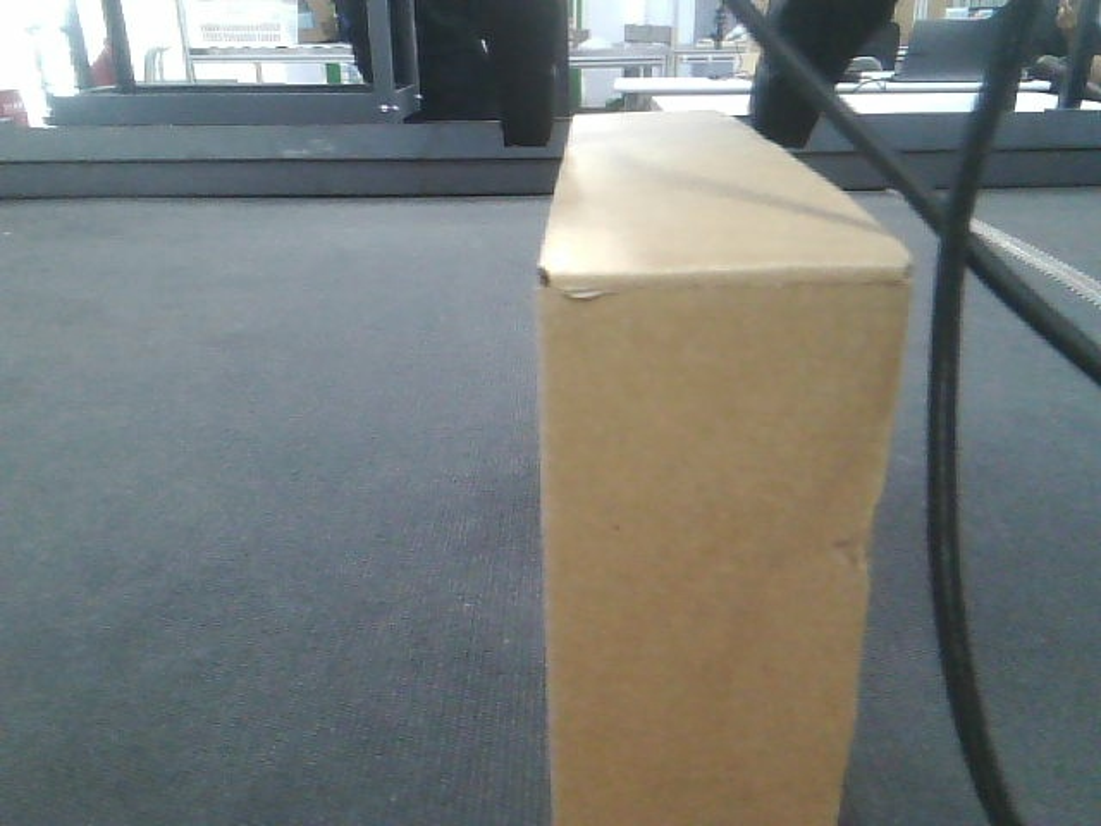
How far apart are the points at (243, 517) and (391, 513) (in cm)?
6.3
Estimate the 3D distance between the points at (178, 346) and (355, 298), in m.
0.142
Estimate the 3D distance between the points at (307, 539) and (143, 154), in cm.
80.8
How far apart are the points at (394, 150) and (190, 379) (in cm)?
51.6
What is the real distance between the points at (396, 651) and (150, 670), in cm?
7.8
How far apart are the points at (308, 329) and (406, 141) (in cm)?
43.7
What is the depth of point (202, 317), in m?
0.620
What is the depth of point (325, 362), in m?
0.535
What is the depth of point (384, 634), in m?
0.285
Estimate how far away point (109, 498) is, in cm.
38.0
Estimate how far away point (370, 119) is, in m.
1.705
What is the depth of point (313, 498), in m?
0.374
